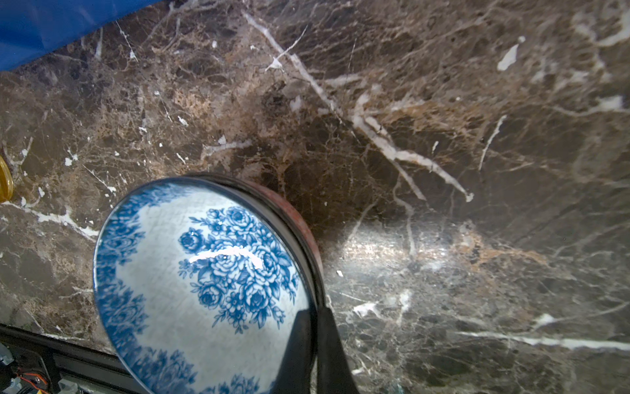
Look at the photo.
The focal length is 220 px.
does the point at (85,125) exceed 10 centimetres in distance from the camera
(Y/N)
Y

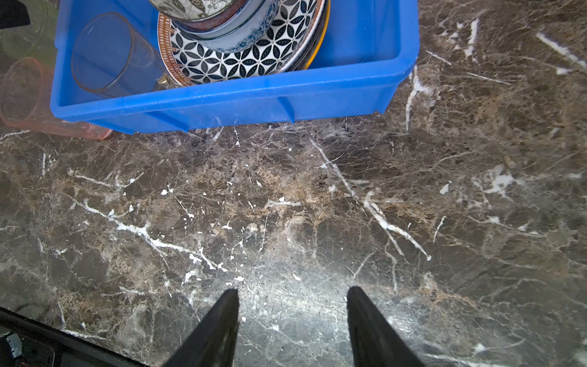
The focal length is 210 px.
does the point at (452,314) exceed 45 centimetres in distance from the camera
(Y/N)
N

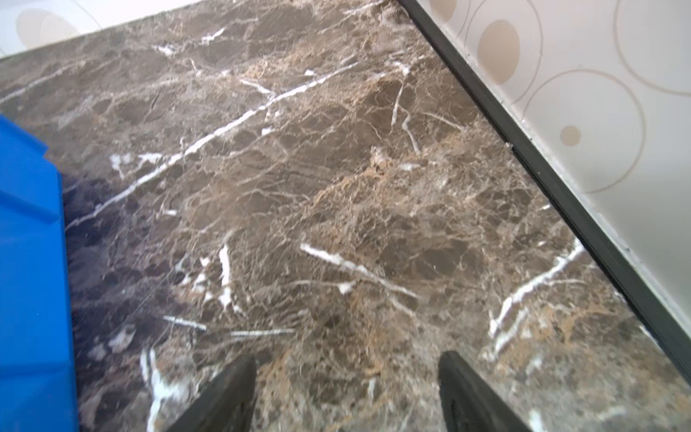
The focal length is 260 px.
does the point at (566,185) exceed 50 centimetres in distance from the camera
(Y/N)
N

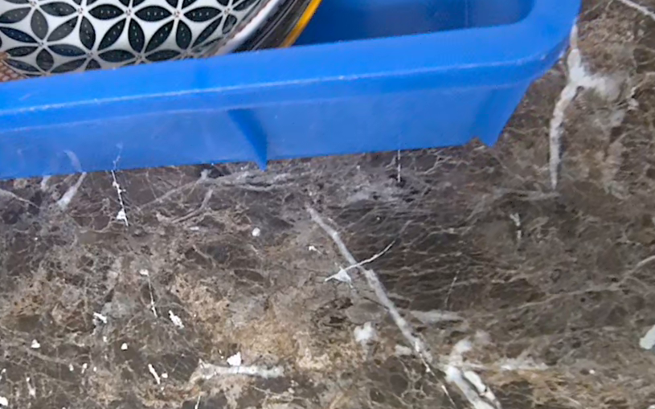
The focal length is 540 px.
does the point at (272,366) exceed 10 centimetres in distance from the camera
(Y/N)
Y

